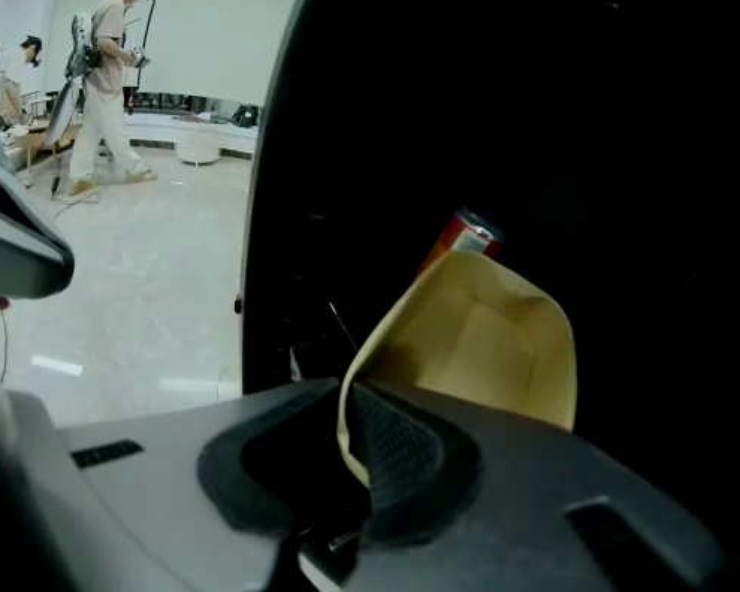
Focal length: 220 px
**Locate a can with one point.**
(x=464, y=235)

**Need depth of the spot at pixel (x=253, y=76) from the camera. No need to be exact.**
1631 millimetres.

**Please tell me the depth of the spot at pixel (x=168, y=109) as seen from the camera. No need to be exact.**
1492 millimetres.

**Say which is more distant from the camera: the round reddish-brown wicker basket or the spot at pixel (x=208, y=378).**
I don't see the round reddish-brown wicker basket anywhere in the frame.

